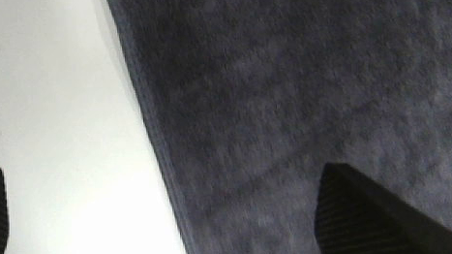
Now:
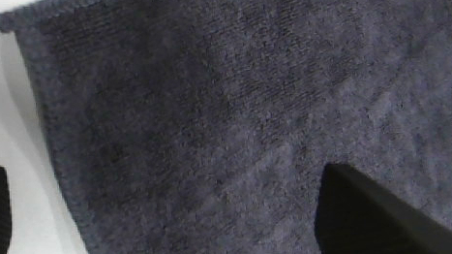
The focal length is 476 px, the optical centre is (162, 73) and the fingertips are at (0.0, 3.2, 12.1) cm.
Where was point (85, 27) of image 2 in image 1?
out of view
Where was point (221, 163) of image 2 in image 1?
out of view
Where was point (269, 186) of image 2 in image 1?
[265, 6]
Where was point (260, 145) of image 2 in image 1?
out of view
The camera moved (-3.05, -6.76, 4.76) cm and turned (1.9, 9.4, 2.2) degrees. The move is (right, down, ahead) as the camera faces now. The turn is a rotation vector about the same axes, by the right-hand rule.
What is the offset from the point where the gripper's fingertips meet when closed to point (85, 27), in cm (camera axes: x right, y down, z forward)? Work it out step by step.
Same point in image 1: out of view, so can't triangulate
Depth ≈ 13.5 cm
Right of the camera = (x - centre x) · depth / focal length = (85 - 162) · 13.5 / 476 = -2.2 cm
Down from the camera = (y - centre y) · depth / focal length = (27 - 73) · 13.5 / 476 = -1.3 cm
From the fingertips = (right, down, depth) - fingertips = (-2.2, -1.3, 13.5) - (0.0, 3.2, 12.1) = (-2.2, -4.5, 1.4) cm
Between the fingers? no
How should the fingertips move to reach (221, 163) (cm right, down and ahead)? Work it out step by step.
Same point in image 1: out of view, so can't triangulate
Depth ≈ 16.7 cm
Right of the camera = (x - centre x) · depth / focal length = (221 - 162) · 16.7 / 476 = 2.1 cm
Down from the camera = (y - centre y) · depth / focal length = (163 - 73) · 16.7 / 476 = 3.2 cm
From the fingertips = (right, down, depth) - fingertips = (2.1, 3.2, 16.7) - (0.0, 3.2, 12.1) = (2.1, 0.0, 4.6) cm
Between the fingers? no
